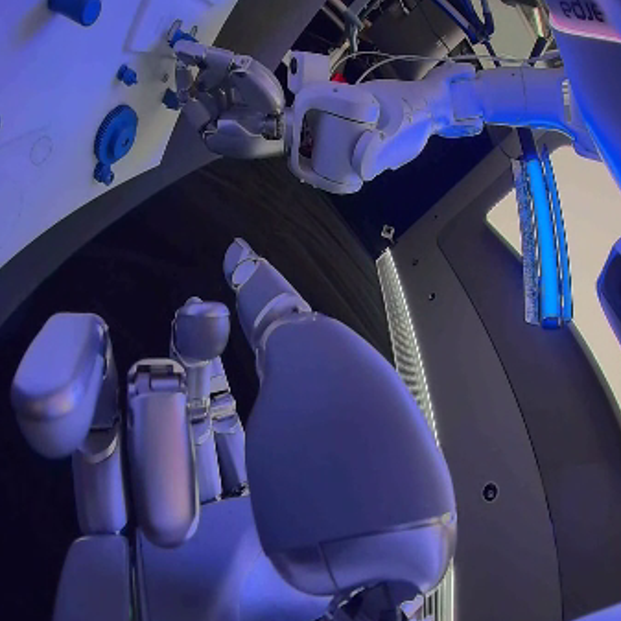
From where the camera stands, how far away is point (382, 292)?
8.995 ft

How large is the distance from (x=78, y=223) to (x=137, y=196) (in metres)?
0.146

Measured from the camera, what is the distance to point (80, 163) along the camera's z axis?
0.173m

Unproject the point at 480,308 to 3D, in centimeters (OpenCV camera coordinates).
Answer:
(126.4, -4.4, 166.2)

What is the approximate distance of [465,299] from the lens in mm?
1826

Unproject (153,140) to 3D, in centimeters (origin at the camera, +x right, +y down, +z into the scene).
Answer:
(-22.3, -21.6, 29.9)

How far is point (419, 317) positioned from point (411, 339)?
197 mm

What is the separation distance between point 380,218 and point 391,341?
1474mm

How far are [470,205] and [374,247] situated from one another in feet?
4.103

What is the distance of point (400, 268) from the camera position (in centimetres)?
276.4

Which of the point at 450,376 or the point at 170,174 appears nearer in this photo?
the point at 170,174

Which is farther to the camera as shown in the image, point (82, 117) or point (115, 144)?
point (115, 144)

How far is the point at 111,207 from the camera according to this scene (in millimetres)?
302

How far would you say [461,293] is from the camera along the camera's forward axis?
188.2cm

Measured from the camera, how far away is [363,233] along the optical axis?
3.141 m

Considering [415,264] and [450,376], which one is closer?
[450,376]

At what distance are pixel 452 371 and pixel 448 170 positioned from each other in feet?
7.228

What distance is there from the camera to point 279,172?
2.197 m

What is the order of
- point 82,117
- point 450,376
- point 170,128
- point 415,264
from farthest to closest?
point 415,264
point 450,376
point 170,128
point 82,117

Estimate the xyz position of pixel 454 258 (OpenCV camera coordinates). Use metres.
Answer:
(1.349, -0.407, 2.167)

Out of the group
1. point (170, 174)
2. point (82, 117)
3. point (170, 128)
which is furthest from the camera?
point (170, 174)

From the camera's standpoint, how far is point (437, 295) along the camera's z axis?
6.861ft

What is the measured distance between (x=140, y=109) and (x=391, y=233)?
3184 mm
